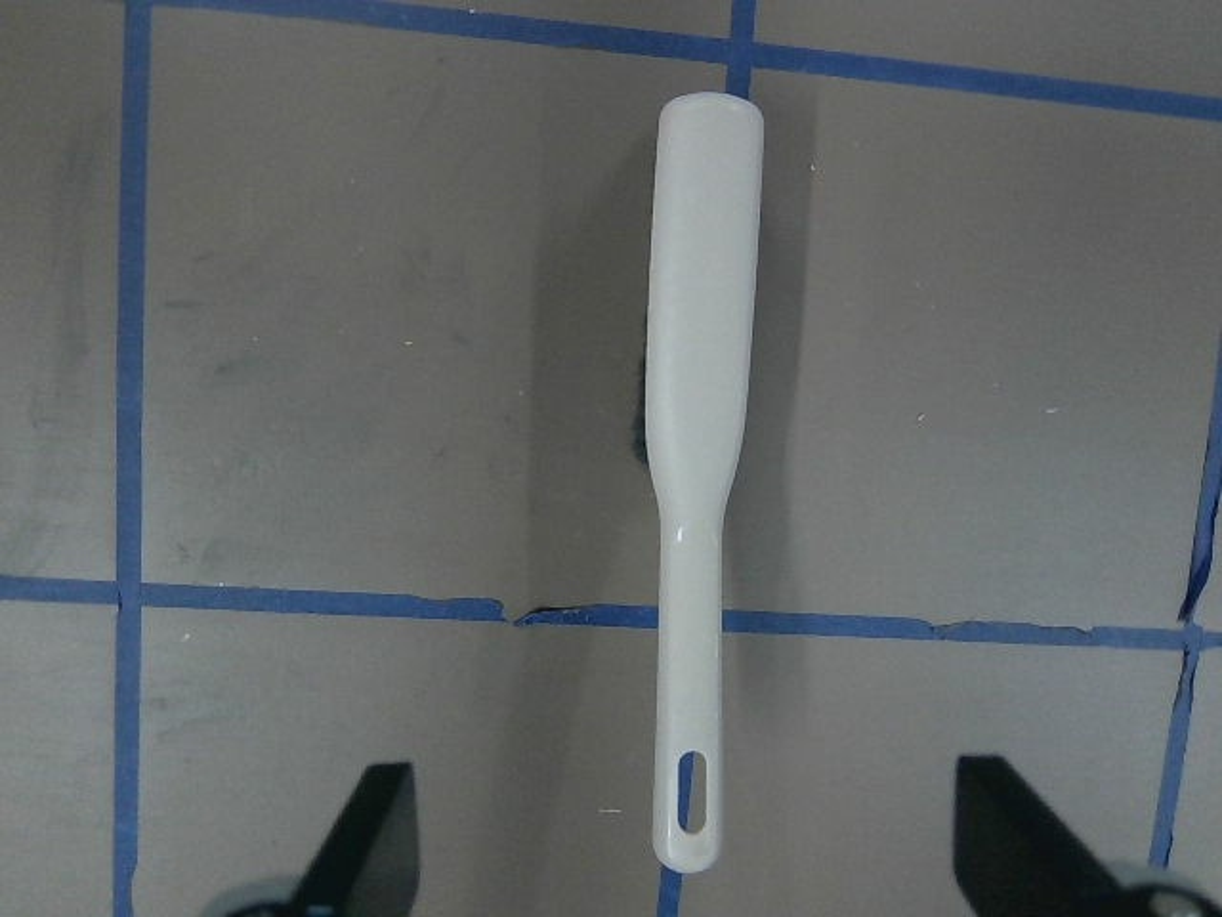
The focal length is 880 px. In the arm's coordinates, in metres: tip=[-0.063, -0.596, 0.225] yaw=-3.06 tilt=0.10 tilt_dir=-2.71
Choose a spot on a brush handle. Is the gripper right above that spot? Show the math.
Brush handle: pixel (711, 132)
Going straight down, the gripper lands at: (598, 563)
Gap right in the image ≈ 0.039 m
Gap up in the image ≈ 0.164 m
Image right, in the arm's axes = (cos(yaw), sin(yaw)) = (cos(-3.06), sin(-3.06)) = (-0.997, -0.082)
Image up, in the arm's axes = (-sin(yaw), cos(yaw)) = (0.082, -0.997)
Move = gap right · image right + gap up · image up = 0.039 · (-0.997, -0.082) + 0.164 · (0.082, -0.997) = (-0.025, -0.167) m
New position = tip + move = (-0.063, -0.596) + (-0.025, -0.167) = (-0.088, -0.763) m
Length of the move = √((-0.025)² + (-0.167)²) = 0.169 m
Lined up (within 0.02 m)? 0.169 ≥ 0.02, so no
